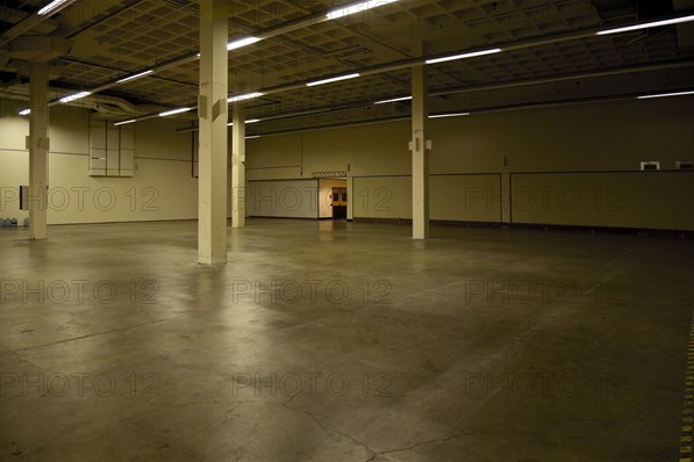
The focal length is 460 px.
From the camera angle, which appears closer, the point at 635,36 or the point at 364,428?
the point at 364,428

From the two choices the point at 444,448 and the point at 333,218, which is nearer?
the point at 444,448

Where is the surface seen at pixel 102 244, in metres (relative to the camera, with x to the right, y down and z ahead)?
(-6.52, 0.36, 12.36)

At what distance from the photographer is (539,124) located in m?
18.2

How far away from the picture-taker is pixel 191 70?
15.5 meters

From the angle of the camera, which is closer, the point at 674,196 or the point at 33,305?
the point at 33,305

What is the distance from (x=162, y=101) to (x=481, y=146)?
14.3 meters

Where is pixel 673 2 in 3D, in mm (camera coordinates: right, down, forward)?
(6255, -4373, 8867)

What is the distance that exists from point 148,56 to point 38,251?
725 centimetres

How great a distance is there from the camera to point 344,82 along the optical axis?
56.6ft

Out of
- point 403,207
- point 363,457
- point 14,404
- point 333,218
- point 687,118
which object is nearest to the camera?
point 363,457

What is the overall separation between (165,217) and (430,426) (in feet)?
81.1

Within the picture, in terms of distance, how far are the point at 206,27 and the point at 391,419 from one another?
843 cm

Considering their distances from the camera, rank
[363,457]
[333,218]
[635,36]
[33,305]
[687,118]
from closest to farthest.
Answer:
[363,457]
[33,305]
[635,36]
[687,118]
[333,218]

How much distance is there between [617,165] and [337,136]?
12947mm

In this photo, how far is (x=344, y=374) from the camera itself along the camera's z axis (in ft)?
11.0

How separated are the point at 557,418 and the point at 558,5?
10.7 metres

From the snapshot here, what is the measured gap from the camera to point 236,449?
91.3 inches

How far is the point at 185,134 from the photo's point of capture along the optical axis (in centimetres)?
2579

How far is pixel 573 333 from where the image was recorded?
4.42 meters

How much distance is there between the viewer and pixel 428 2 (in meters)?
10.4

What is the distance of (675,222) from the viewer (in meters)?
15.8

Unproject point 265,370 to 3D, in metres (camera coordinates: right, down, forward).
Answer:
(-0.60, 1.03, 3.41)
